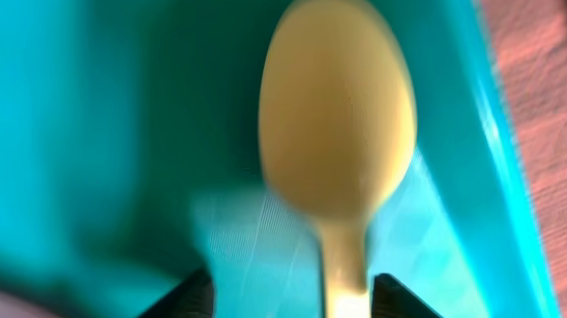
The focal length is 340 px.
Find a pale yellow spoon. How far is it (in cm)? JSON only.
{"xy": [337, 126], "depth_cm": 6.6}
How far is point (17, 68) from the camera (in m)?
0.065
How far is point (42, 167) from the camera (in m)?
0.075
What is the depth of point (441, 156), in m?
0.082
